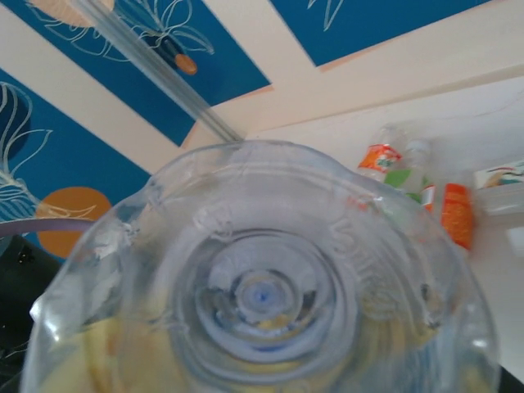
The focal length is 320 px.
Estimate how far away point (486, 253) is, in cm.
36.9
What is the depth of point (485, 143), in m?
0.445
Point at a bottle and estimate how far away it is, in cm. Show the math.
Position in the image: (386, 147)
Opposite edges: (370, 146), (398, 160)
Apparent size = √((398 − 370)² + (160 − 146)²) = 31 px
True size ≈ 4.9 cm
Depth = focal length × true size / apparent size = 320 × 4.9 / 31 = 50.6 cm
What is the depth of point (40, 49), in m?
0.665
